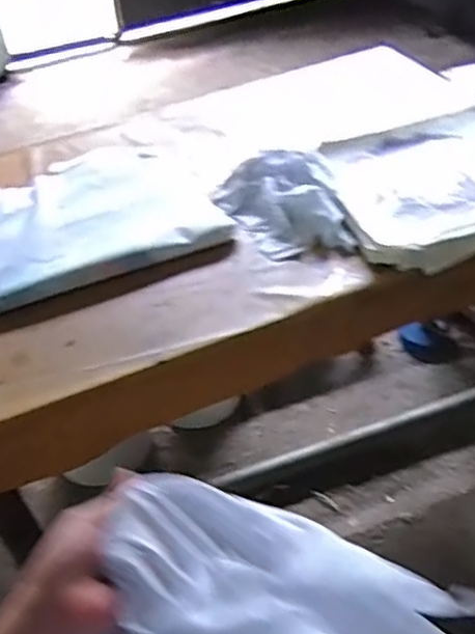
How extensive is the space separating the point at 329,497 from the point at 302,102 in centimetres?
91.6

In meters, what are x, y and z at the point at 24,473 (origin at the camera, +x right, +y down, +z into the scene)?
(-0.320, 0.236, 1.012)

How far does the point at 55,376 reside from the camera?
98.4 centimetres

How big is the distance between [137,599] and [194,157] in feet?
3.615

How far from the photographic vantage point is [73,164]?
1374mm

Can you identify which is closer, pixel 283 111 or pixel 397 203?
pixel 397 203

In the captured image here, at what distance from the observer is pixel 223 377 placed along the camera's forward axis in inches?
41.92

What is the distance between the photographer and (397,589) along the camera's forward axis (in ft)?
1.281

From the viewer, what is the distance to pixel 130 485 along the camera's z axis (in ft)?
1.451

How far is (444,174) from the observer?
1279 millimetres

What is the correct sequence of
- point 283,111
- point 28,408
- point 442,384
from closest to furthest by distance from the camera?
point 28,408
point 283,111
point 442,384

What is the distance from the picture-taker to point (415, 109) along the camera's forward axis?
168.5 centimetres

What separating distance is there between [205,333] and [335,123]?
0.822 metres

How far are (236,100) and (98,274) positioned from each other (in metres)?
0.695

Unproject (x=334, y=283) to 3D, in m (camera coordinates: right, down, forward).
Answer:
(0.148, -0.045, 1.092)

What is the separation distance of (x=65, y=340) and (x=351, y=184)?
555 mm

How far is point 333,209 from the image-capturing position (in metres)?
1.178

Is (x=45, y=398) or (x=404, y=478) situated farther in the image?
(x=404, y=478)

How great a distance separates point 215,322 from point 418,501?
0.837m

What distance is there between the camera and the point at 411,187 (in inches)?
49.58

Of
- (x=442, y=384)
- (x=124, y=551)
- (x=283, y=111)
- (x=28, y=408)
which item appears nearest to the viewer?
(x=124, y=551)

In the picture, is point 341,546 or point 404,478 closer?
point 341,546

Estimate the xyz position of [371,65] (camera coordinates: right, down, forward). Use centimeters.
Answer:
(30.8, -56.1, 173.5)
